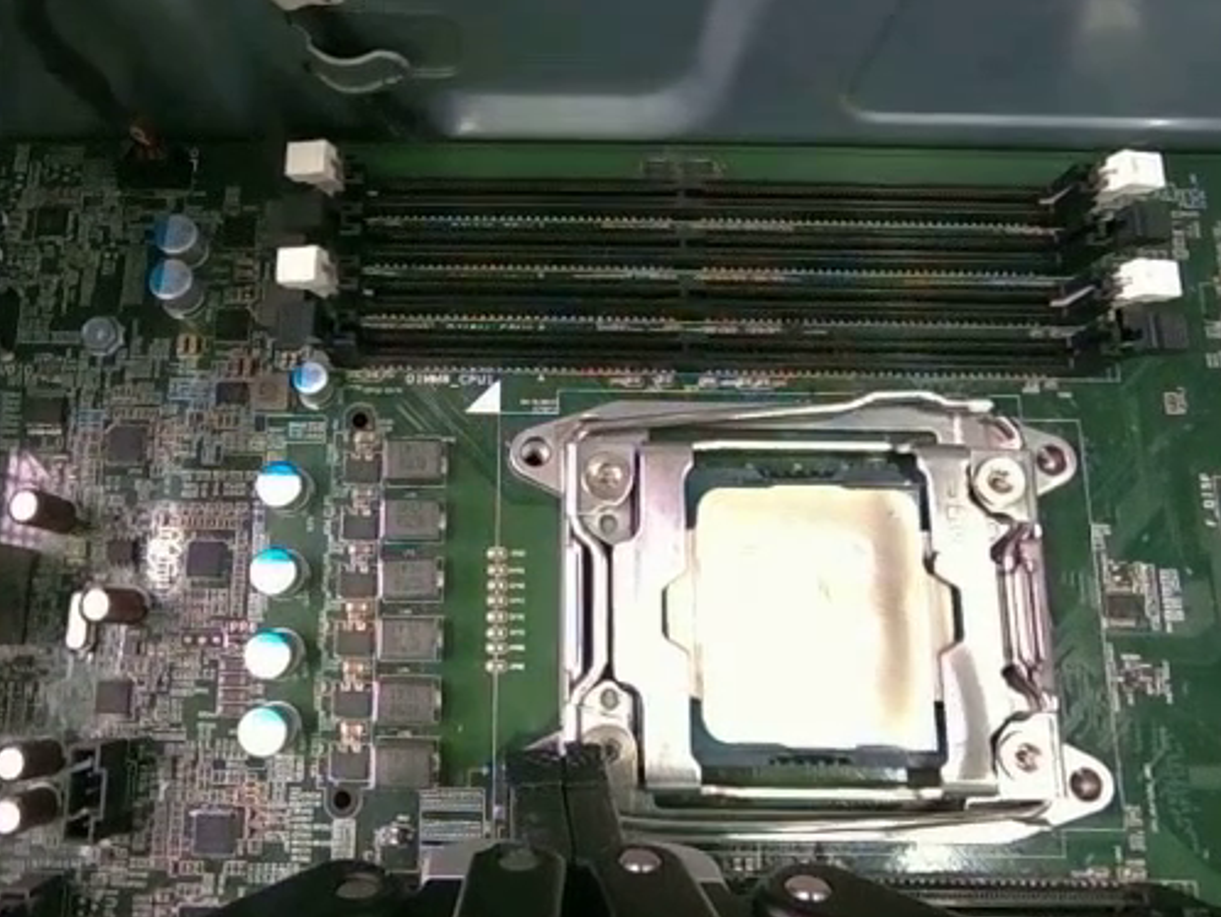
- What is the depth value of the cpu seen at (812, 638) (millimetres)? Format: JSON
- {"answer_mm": 162}
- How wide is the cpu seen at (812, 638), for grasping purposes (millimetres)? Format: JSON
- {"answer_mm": 49}
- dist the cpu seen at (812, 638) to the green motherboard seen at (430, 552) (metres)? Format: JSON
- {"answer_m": 0.066}
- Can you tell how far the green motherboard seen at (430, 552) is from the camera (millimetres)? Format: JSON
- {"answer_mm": 171}
